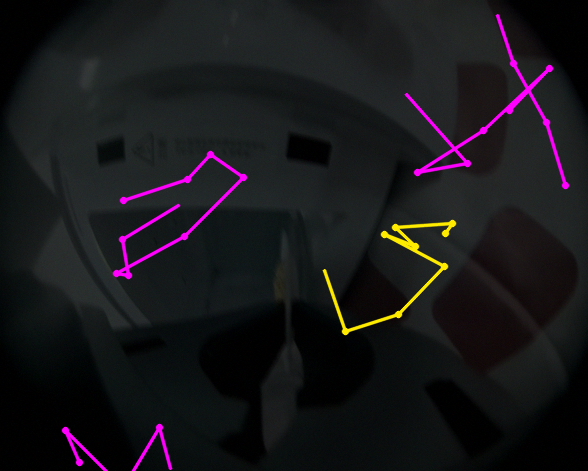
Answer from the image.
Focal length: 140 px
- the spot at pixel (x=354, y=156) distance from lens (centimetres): 7
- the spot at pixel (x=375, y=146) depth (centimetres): 6
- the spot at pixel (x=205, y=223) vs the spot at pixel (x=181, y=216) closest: spot at pixel (x=181, y=216)
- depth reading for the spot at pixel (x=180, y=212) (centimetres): 22
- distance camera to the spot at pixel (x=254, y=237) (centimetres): 37
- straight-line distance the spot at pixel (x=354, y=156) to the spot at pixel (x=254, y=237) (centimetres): 34
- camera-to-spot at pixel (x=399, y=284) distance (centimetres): 9
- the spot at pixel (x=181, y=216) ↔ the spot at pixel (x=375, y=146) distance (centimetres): 31
